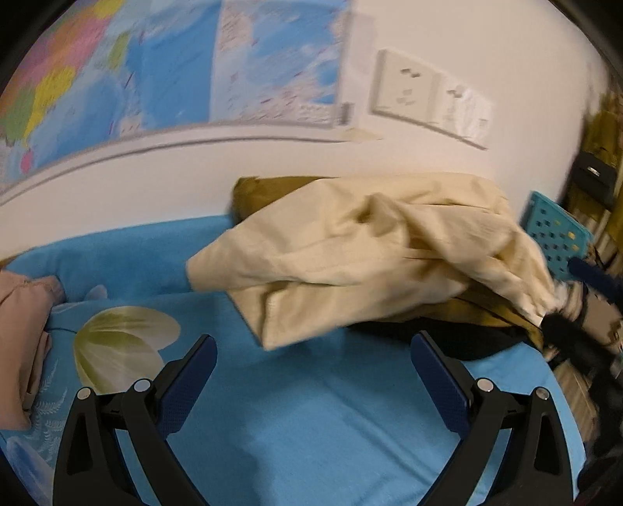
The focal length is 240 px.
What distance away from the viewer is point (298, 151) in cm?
26.7

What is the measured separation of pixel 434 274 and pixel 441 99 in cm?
25.8

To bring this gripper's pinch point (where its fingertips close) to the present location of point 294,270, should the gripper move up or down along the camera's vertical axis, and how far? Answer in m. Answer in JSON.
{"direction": "up", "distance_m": 0.033}

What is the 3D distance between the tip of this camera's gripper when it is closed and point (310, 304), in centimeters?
5.2

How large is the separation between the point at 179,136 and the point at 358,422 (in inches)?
13.32

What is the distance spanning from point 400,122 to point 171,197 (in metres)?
0.31

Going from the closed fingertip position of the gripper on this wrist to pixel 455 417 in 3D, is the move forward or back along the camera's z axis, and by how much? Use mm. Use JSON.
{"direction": "back", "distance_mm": 71}

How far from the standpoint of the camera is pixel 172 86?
174mm

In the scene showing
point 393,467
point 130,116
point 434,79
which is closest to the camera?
point 393,467

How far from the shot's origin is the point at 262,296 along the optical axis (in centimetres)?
21.3

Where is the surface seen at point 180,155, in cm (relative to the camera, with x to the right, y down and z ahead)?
(-15.4, -13.3, 23.1)

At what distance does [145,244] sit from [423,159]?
40.1cm

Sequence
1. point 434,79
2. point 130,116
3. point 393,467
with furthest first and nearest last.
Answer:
point 434,79 > point 130,116 > point 393,467

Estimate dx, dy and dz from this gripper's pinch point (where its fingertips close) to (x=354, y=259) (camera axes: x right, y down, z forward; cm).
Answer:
(3.1, -4.1, 3.8)

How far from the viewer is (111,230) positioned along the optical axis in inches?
9.70

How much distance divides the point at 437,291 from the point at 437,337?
0.06 m

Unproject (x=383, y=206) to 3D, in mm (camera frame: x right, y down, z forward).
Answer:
(63, -54, 200)

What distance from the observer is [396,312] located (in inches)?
7.51

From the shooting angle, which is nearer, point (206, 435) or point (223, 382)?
point (206, 435)

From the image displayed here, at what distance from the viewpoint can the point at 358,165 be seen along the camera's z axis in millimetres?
291

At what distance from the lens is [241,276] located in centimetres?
17.2

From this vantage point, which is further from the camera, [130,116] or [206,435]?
[130,116]

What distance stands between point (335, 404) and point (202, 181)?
0.910 ft

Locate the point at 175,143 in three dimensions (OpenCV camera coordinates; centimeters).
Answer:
(-15.7, -14.5, 22.1)

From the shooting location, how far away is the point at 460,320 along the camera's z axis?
0.674 feet

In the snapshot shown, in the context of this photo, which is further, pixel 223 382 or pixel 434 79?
pixel 434 79

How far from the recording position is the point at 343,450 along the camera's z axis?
14.3cm
